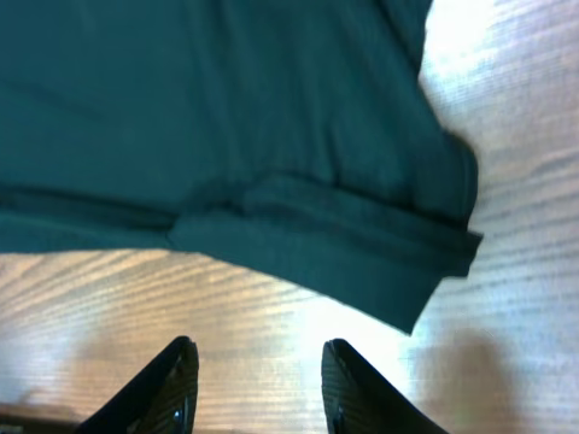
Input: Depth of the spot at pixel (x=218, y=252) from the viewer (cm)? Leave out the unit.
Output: 28
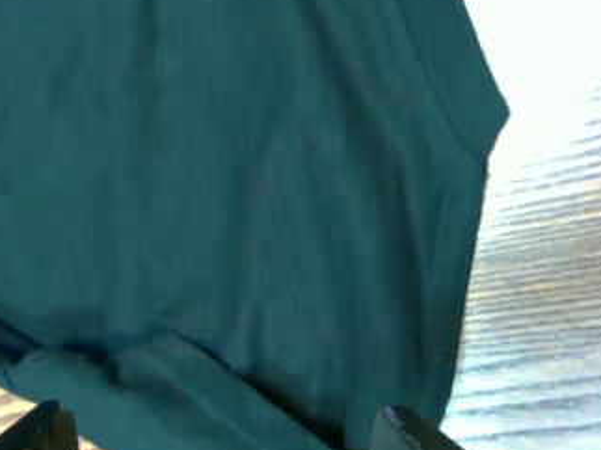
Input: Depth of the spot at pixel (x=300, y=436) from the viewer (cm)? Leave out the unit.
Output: 26
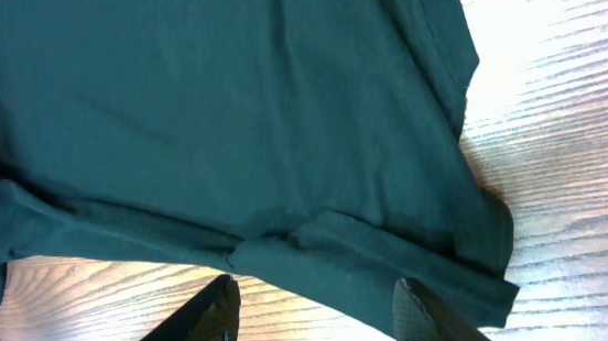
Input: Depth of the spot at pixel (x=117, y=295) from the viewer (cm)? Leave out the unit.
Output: 40
